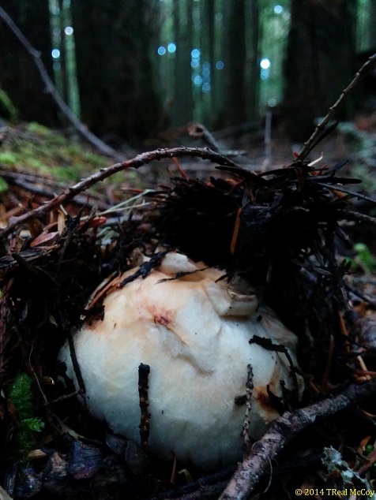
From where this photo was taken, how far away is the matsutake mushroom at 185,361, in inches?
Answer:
Roughly 8.2 in.
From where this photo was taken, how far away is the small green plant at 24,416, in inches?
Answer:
Roughly 8.2 in.
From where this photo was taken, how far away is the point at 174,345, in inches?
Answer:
Roughly 8.2 in.
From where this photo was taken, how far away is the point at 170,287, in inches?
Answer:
Roughly 8.9 in.
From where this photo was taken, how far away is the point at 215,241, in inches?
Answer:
Roughly 9.7 in.
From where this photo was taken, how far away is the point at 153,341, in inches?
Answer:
Roughly 8.3 in.
